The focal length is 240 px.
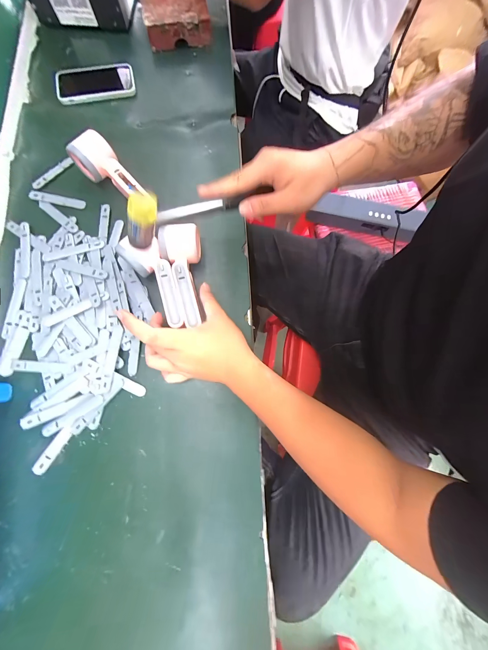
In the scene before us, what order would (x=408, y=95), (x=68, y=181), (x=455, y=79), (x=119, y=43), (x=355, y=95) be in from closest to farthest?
1. (x=455, y=79)
2. (x=68, y=181)
3. (x=119, y=43)
4. (x=355, y=95)
5. (x=408, y=95)

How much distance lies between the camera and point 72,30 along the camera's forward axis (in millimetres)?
483

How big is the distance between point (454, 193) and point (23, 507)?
0.608 meters

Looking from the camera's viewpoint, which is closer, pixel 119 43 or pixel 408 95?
pixel 119 43

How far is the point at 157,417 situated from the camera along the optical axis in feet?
1.115

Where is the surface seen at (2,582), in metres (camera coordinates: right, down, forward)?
(-0.304, 0.325, 0.298)

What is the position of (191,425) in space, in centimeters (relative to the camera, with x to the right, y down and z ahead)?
(-7.5, 14.3, 33.7)

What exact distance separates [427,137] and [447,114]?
2.7 cm

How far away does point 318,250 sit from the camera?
0.491 metres

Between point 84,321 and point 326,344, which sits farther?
point 326,344

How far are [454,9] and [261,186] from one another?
1570 mm

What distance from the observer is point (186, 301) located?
33.5 cm

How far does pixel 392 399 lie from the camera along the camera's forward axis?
0.283m

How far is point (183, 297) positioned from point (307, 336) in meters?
0.290

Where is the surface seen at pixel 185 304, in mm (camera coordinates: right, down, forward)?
(-83, -29, 334)

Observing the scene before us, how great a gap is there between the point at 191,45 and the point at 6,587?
948 mm

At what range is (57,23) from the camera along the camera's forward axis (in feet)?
1.628

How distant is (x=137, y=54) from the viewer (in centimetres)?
53.0

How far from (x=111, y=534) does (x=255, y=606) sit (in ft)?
0.671

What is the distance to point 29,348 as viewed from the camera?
35.2 centimetres

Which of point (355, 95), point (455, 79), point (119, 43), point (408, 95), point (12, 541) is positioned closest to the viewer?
point (455, 79)

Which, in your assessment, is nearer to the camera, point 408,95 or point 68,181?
point 68,181

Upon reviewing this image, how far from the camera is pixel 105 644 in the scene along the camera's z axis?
285mm
